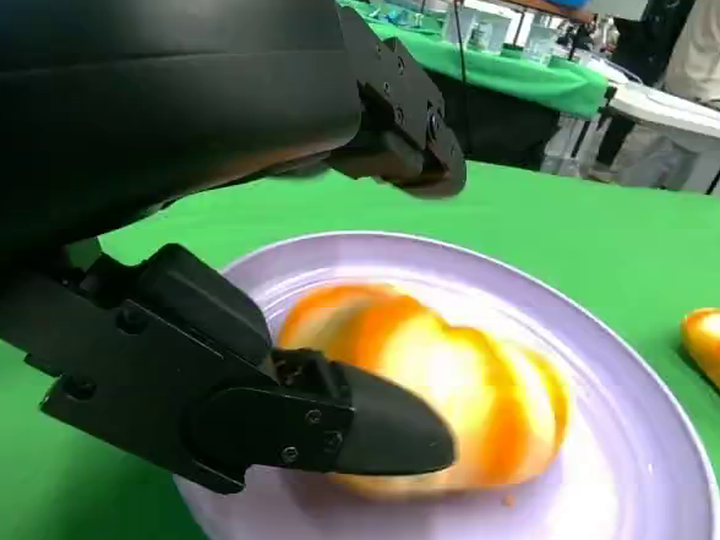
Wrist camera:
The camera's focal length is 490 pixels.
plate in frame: true
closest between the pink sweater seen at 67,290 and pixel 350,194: not visible
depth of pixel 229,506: 14cm
